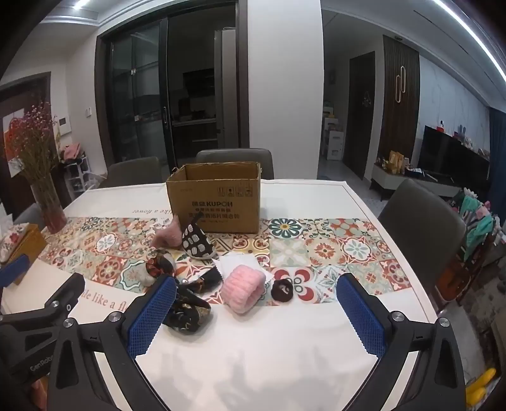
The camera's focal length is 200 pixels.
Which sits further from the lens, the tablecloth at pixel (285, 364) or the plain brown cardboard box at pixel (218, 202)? plain brown cardboard box
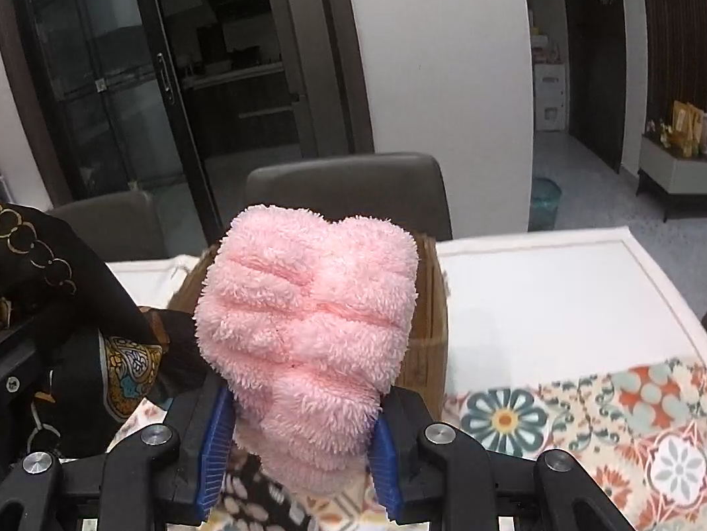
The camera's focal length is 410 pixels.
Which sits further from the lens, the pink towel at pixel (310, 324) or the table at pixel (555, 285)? table
